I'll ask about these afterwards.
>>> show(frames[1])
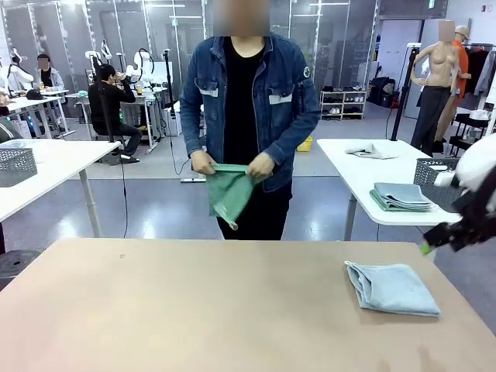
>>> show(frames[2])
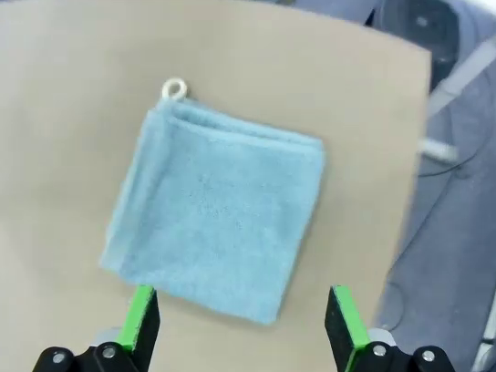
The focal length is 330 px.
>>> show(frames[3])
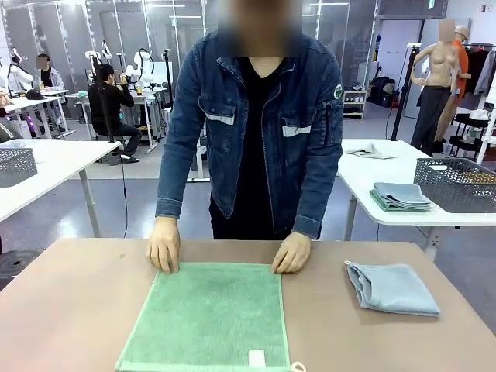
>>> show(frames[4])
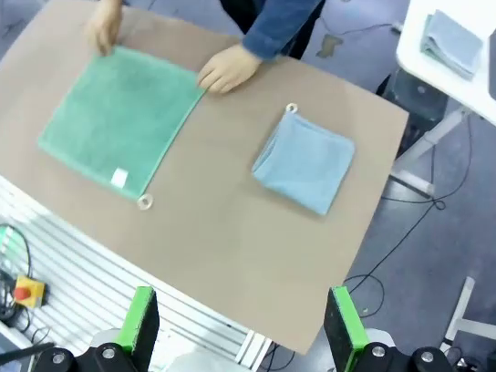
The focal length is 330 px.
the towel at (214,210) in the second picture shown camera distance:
286 millimeters
